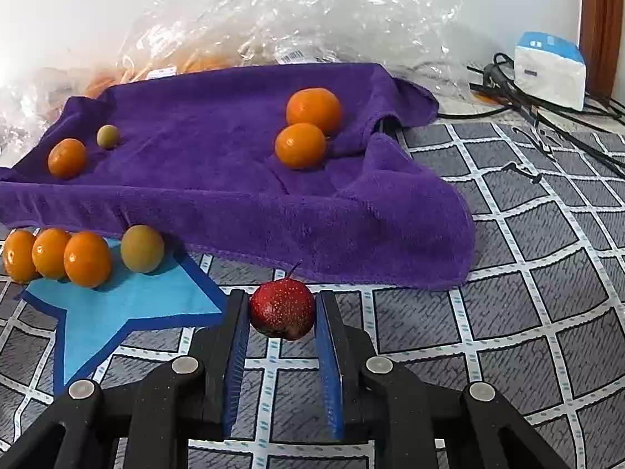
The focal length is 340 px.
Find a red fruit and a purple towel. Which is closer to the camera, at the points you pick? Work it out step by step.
Red fruit: at (282, 305), depth ≈ 10.7 cm
Purple towel: at (193, 170), depth ≈ 24.9 cm
Comparison: 10.7 < 24.9
Answer: red fruit
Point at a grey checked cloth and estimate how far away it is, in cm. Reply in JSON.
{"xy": [566, 312], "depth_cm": 11.4}
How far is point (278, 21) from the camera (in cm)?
36.8
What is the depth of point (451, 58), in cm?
33.2
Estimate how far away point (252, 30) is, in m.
0.383
